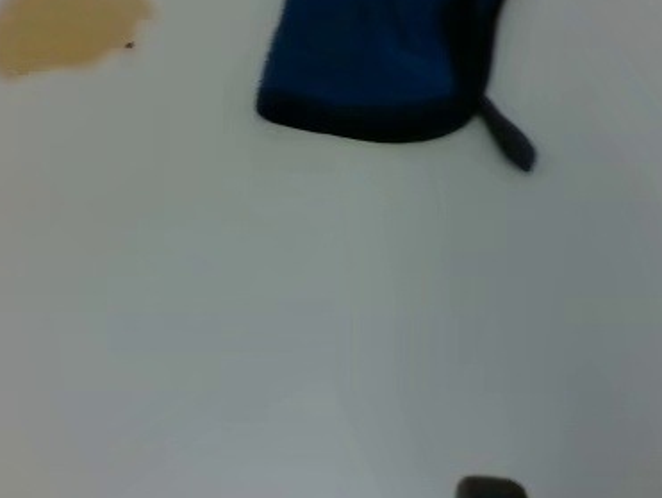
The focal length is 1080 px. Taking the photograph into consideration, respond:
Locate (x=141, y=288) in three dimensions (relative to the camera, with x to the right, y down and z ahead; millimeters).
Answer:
(-84, 18, 484)

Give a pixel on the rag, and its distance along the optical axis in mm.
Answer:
[380, 45], 515 mm

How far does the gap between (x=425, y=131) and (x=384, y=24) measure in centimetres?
5.7

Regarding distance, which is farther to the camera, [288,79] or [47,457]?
[288,79]

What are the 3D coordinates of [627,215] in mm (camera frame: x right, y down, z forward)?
(133, -15, 489)

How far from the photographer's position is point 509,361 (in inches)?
18.35

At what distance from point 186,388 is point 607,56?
25.1 cm

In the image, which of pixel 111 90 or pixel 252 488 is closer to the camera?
pixel 252 488

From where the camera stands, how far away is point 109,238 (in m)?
0.493

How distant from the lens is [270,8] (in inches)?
21.08

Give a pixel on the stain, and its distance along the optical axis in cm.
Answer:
(66, 11), 53.9 cm

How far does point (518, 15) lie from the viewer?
52.9 cm

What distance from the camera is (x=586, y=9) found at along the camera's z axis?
52.9 cm

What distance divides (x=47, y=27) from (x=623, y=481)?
34.1 cm

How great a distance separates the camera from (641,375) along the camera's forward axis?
462 mm

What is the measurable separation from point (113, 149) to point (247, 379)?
130 mm

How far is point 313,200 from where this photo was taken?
0.497m

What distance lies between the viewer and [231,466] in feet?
1.488
